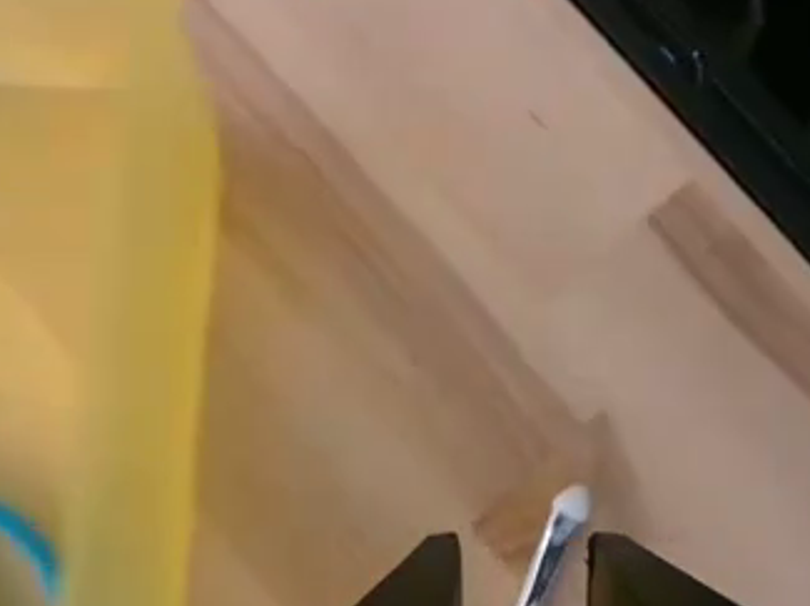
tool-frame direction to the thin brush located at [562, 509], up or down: down
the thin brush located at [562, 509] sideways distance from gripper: 1.4cm right
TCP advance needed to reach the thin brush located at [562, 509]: 6.9cm
